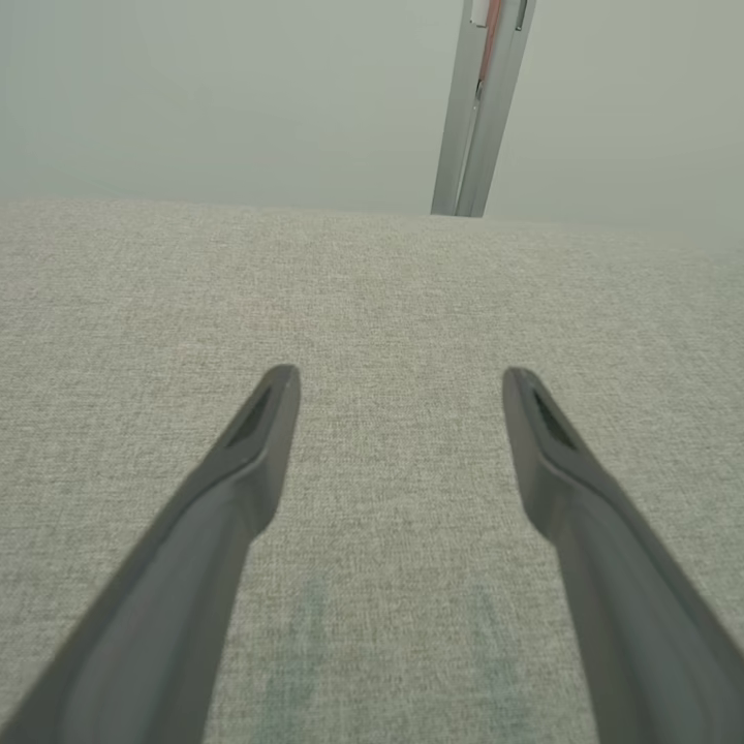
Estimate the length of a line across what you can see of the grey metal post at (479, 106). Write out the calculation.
Actual size ≈ 7.6 cm
Edge pixels: (448, 101), (509, 111)
Size in the image = √((509 − 448)² + (111 − 101)²) = 62 px
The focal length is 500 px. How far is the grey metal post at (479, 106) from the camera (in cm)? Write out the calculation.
Distance = focal length × actual size / size in the image = 500 × 7.6 / 62 = 61.3 cm
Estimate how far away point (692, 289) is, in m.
0.309
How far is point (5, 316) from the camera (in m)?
0.222
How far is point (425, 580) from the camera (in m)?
0.149
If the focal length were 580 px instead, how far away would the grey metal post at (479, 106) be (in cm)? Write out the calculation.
Distance = focal length × actual size / size in the image = 580 × 7.6 / 62 = 71.1 cm
